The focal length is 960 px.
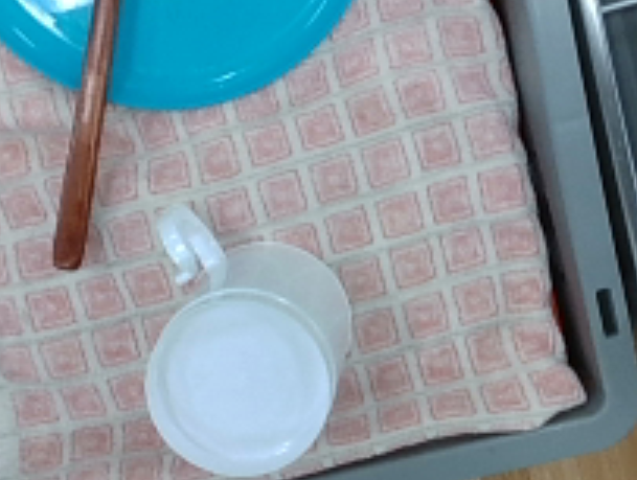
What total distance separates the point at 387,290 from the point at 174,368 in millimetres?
110

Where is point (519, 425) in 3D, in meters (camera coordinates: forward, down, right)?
(0.386, 0.075, 0.082)

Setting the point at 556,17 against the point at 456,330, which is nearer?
the point at 556,17

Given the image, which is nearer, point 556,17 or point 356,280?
point 556,17

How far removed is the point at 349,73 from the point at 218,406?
150mm

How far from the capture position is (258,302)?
0.326m

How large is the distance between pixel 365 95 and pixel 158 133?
87mm

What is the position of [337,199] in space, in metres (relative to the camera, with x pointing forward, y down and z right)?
(0.396, -0.017, 0.008)

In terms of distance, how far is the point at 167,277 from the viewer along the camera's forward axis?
408mm

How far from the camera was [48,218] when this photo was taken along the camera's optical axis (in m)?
0.414

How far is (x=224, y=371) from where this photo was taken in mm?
331

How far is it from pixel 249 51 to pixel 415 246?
0.104m

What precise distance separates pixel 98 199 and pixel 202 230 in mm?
50

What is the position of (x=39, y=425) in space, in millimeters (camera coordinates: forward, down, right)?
(425, 81, -123)

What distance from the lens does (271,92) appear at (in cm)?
39.1

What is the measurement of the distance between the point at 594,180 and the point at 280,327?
0.138 meters

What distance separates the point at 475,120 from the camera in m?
0.384

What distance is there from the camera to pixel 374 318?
40.6 centimetres

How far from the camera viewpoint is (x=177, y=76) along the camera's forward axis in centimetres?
38.8

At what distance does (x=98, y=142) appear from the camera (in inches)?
15.24
